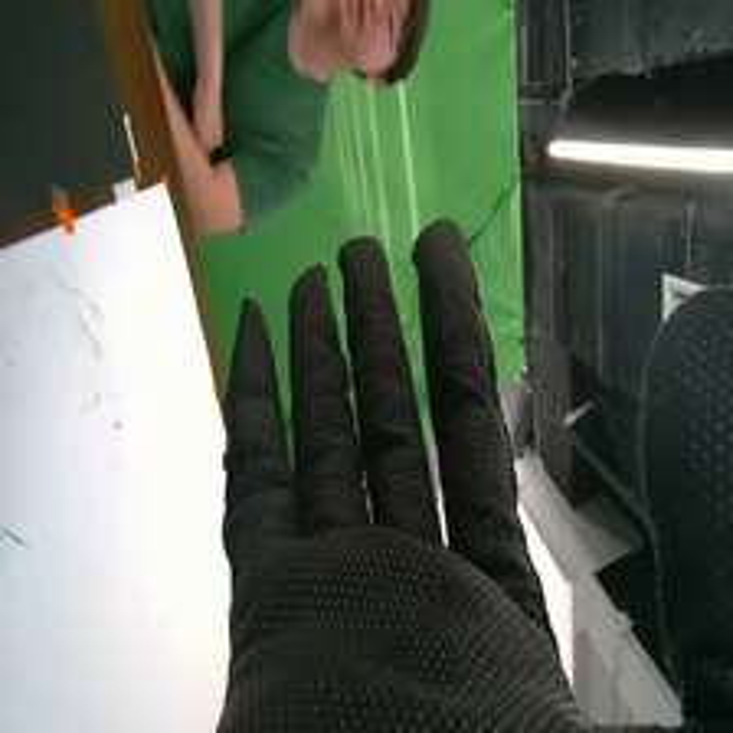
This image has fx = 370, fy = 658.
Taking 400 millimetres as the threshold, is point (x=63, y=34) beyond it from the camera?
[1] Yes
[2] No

2

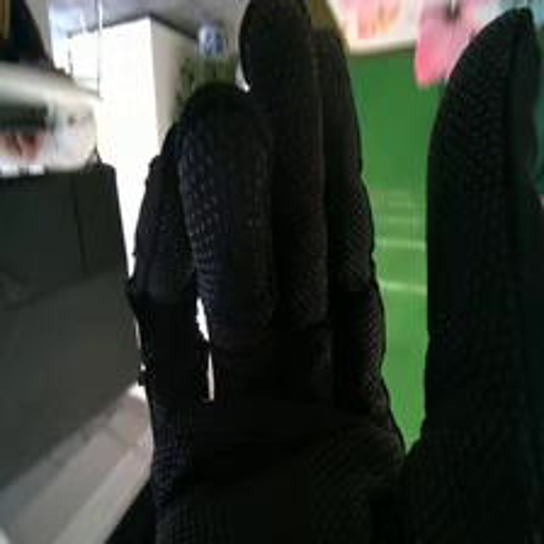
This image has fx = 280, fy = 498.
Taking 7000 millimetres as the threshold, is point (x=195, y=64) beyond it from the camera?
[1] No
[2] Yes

1

